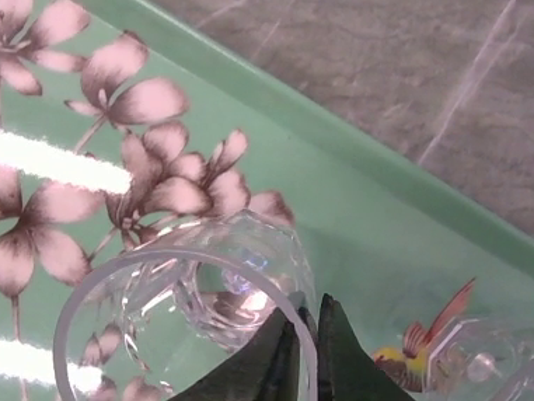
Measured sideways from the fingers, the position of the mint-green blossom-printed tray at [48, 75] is 92 mm left.
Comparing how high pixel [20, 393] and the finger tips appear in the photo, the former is lower.
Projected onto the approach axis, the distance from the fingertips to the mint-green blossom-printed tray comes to 83 mm.
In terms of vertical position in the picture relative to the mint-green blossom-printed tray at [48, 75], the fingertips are further down.
